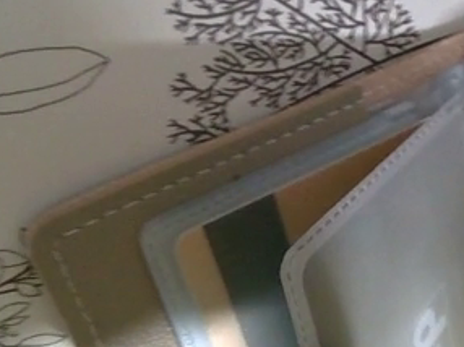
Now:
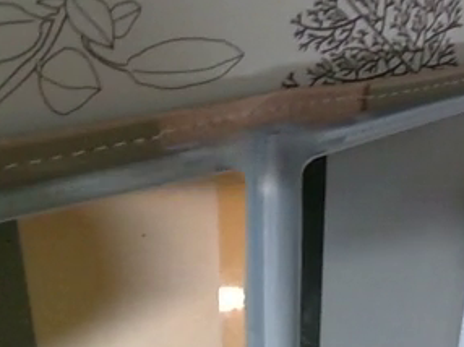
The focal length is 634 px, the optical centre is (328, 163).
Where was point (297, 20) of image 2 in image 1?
[175, 9]
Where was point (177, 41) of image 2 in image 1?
[10, 55]
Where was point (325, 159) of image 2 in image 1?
moved
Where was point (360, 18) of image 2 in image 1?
out of view
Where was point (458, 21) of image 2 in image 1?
out of view
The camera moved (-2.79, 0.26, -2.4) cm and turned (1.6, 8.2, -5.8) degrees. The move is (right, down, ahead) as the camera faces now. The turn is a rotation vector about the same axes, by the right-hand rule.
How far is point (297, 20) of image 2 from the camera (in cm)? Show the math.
Same point in image 1: (175, 9)
Lens distortion: small
With the camera's turn undone = (175, 9) rotated by (-1.6, -8.2, 5.8) degrees = (93, 1)
Parallax in x = 93 - 297 = -204 px
Pixels from centre = 93 - 328 = -235 px
Depth = (focal length * move right - pixels from centre * move ahead) / parallax = (634 * (-2.79) - (-235) * (-2.4)) / (-204) = (-1768.86 - 564) / (-204) = -2332.86 / (-204) = 11.4 cm
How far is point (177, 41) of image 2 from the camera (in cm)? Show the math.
Same point in image 1: (10, 55)
Lens distortion: small
With the camera's turn undone = (10, 55) rotated by (-1.6, -8.2, 5.8) degrees = (-98, 26)
Parallax in x = -98 - 177 = -275 px
Pixels from centre = -98 - 328 = -426 px
Depth = (focal length * move right - pixels from centre * move ahead) / parallax = (634 * (-2.79) - (-426) * (-2.4)) / (-275) = (-1768.86 - 1022.4) / (-275) = -2791.26 / (-275) = 10.2 cm
